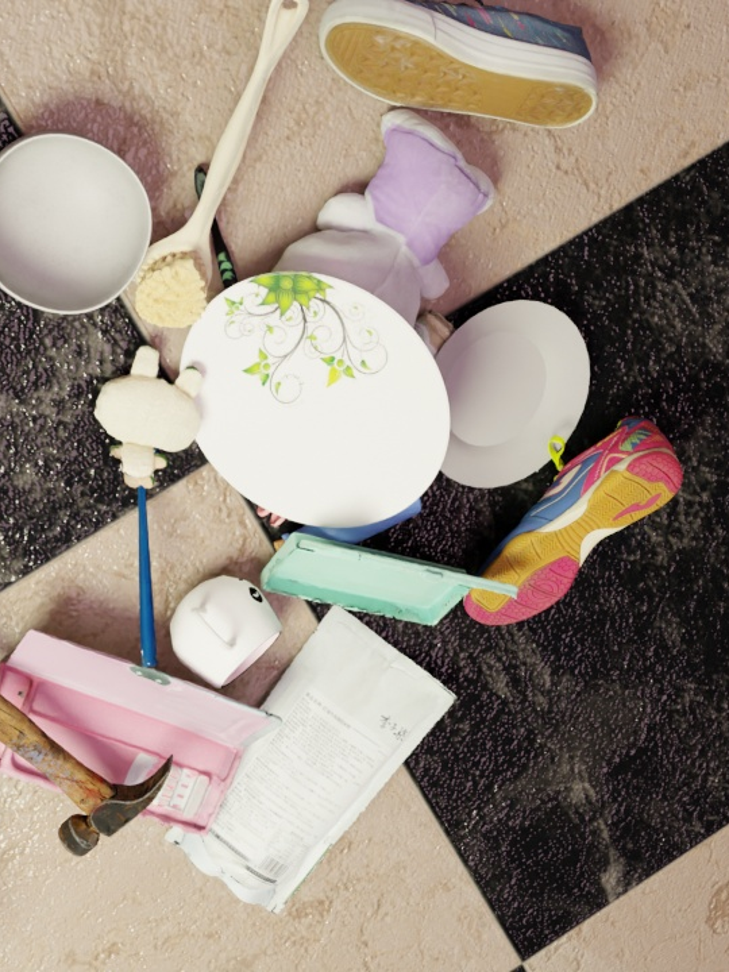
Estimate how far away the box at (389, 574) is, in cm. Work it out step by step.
Endpoints: (279, 546), (511, 598)
Actual span: about 20.5 cm
Span in pixels = sqrt((511 - 279)^2 + (598 - 546)^2) = 238 px
Focal length: about 1240 px
Distance = focal length * actual span / span in pixels = 1240 * 20.5 / 238 = 106.8 cm
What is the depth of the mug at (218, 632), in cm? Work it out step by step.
Endpoints: (184, 665), (260, 589)
Actual span: about 9.1 cm
Span in pixels = sqrt((260 - 184)^2 + (665 - 589)^2) = 107 px
Distance = focal length * actual span / span in pixels = 1240 * 9.1 / 107 = 105.5 cm
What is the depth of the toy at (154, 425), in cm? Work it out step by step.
Endpoints: (201, 375), (120, 469)
Actual span: about 10.1 cm
Span in pixels = sqrt((201 - 120)^2 + (469 - 375)^2) = 124 px
Distance = focal length * actual span / span in pixels = 1240 * 10.1 / 124 = 101.0 cm
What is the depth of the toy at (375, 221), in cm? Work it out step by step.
Endpoints: (405, 109), (284, 271)
Actual span: about 16.5 cm
Span in pixels = sqrt((405 - 284)^2 + (271 - 109)^2) = 202 px
Distance = focal length * actual span / span in pixels = 1240 * 16.5 / 202 = 101.3 cm
